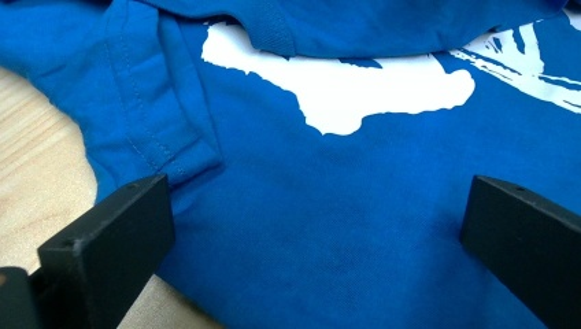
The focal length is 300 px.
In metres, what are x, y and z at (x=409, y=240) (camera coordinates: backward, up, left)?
(-0.093, -0.024, -0.037)

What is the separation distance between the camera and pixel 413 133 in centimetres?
11.1

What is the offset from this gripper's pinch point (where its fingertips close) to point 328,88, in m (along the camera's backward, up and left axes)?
(-0.007, 0.038, -0.006)

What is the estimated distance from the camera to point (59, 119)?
116mm

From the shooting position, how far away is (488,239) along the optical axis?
0.244 ft

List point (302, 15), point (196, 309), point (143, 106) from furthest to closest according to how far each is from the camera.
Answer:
point (302, 15) → point (143, 106) → point (196, 309)

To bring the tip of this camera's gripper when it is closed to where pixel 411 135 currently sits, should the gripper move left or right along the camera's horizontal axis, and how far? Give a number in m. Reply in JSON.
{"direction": "right", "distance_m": 0.036}

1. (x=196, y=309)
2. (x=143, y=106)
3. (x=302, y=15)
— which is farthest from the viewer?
(x=302, y=15)

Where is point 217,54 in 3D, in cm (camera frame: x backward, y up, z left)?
(-12.7, 4.7, 3.2)

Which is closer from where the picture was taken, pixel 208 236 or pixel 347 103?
pixel 208 236

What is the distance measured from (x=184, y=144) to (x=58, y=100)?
0.178 ft

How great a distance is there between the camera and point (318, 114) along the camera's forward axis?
0.375ft

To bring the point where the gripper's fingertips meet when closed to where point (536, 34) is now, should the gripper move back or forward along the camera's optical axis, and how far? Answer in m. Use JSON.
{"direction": "forward", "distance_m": 0.024}

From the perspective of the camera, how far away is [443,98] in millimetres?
120

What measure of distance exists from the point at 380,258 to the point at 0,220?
0.124 m

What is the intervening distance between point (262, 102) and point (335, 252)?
0.204ft

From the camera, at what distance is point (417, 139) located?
110 millimetres

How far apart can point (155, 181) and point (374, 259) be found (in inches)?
2.59

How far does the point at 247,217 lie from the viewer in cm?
9.6

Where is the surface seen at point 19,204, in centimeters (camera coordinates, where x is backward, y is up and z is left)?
(-10.0, -1.4, 9.2)

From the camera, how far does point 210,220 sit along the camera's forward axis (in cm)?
9.5

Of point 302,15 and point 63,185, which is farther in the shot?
point 302,15

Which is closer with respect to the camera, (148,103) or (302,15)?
(148,103)

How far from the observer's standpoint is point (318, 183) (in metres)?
0.101

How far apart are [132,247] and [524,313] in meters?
0.097

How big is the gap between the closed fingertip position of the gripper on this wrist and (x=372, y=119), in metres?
0.033

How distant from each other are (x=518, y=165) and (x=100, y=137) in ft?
0.470
